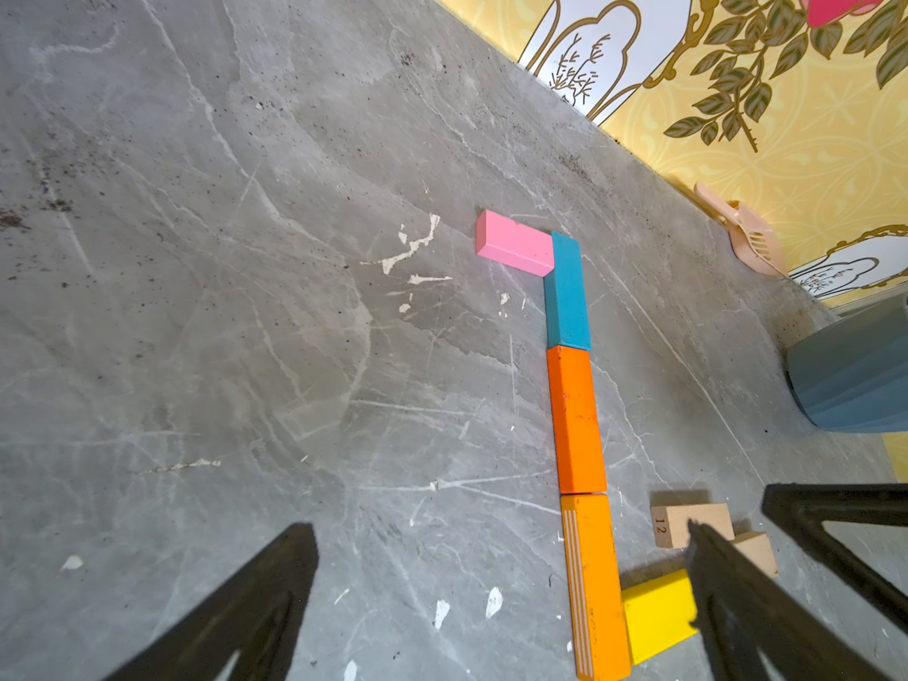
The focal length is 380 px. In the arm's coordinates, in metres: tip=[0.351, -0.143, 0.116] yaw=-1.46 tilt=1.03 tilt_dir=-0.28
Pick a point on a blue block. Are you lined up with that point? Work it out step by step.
Blue block: at (564, 287)
Where the gripper would land if lowered straight down: (372, 535)
Gap right in the image ≈ 0.119 m
Gap up in the image ≈ 0.154 m
Image right, in the arm's axes = (cos(yaw), sin(yaw)) = (cos(-1.46), sin(-1.46)) = (0.111, -0.994)
Image up, in the arm's axes = (-sin(yaw), cos(yaw)) = (0.994, 0.111)
Move = gap right · image right + gap up · image up = 0.119 · (0.111, -0.994) + 0.154 · (0.994, 0.111) = (0.166, -0.101) m
New position = tip + move = (0.351, -0.143) + (0.166, -0.101) = (0.517, -0.244) m
Distance to move = √(0.166² + (-0.101)²) = 0.194 m
Lined up (within 0.02 m)? 0.194 ≥ 0.02, so no
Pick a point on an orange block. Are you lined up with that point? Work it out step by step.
Orange block: at (579, 455)
Where the gripper would land if lowered straight down: (372, 535)
Gap right in the image ≈ 0.121 m
Gap up in the image ≈ 0.041 m
Image right, in the arm's axes = (cos(yaw), sin(yaw)) = (cos(-1.46), sin(-1.46)) = (0.111, -0.994)
Image up, in the arm's axes = (-sin(yaw), cos(yaw)) = (0.994, 0.111)
Move = gap right · image right + gap up · image up = 0.121 · (0.111, -0.994) + 0.041 · (0.994, 0.111) = (0.054, -0.116) m
New position = tip + move = (0.351, -0.143) + (0.054, -0.116) = (0.405, -0.259) m
Distance to move = √(0.054² + (-0.116)²) = 0.128 m
Lined up (within 0.02 m)? 0.128 ≥ 0.02, so no
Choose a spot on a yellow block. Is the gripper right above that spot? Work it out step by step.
Yellow block: at (659, 604)
Where the gripper would land if lowered straight down: (372, 535)
Gap right in the image ≈ 0.177 m
Gap up in the image ≈ -0.039 m
Image right, in the arm's axes = (cos(yaw), sin(yaw)) = (cos(-1.46), sin(-1.46)) = (0.111, -0.994)
Image up, in the arm's axes = (-sin(yaw), cos(yaw)) = (0.994, 0.111)
Move = gap right · image right + gap up · image up = 0.177 · (0.111, -0.994) + (-0.039) · (0.994, 0.111) = (-0.019, -0.180) m
New position = tip + move = (0.351, -0.143) + (-0.019, -0.180) = (0.332, -0.323) m
Distance to move = √((-0.019)² + (-0.180)²) = 0.181 m
Lined up (within 0.02 m)? 0.181 ≥ 0.02, so no
